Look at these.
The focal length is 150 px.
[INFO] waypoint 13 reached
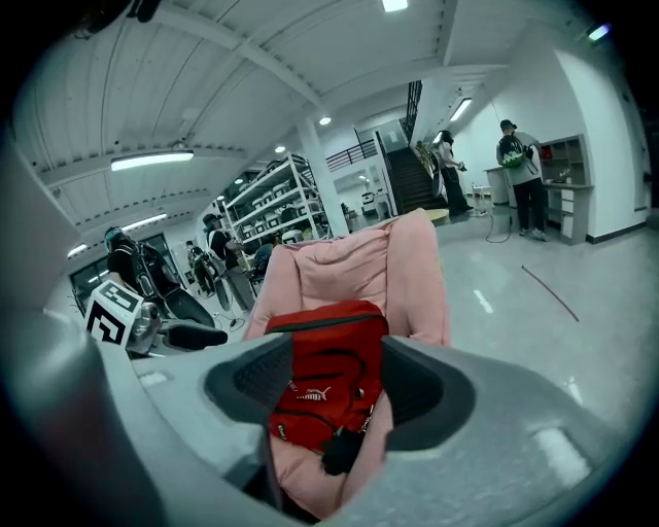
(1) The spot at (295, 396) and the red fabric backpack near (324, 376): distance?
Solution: 0.10m
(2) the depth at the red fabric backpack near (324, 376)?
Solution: 0.31m
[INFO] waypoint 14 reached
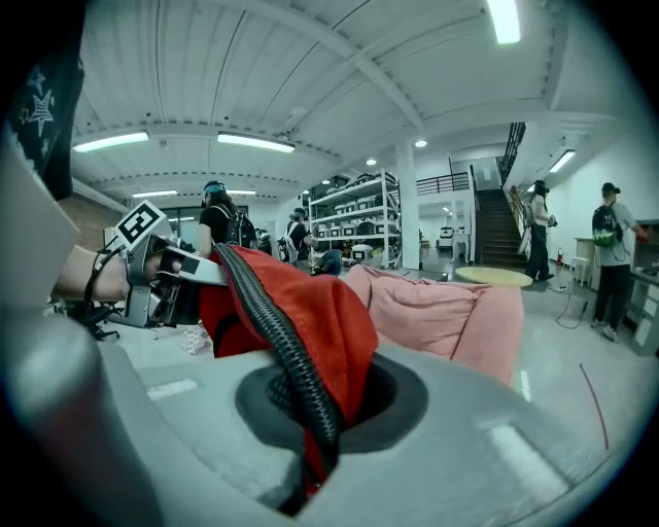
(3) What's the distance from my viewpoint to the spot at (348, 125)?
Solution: 2.17m
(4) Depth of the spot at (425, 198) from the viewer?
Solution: 6.55m
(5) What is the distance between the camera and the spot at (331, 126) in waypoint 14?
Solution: 2.19m
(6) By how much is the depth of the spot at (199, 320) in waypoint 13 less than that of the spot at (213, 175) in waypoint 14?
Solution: 3.09m
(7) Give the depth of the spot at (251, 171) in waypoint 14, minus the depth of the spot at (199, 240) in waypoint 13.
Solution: -1.02m
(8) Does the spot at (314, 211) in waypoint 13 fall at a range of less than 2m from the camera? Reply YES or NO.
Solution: NO
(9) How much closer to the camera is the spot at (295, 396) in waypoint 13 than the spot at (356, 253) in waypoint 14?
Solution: 2.29m
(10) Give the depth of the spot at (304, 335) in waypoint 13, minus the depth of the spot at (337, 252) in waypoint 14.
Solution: -2.36m
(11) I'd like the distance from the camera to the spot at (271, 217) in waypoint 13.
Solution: 2.87m
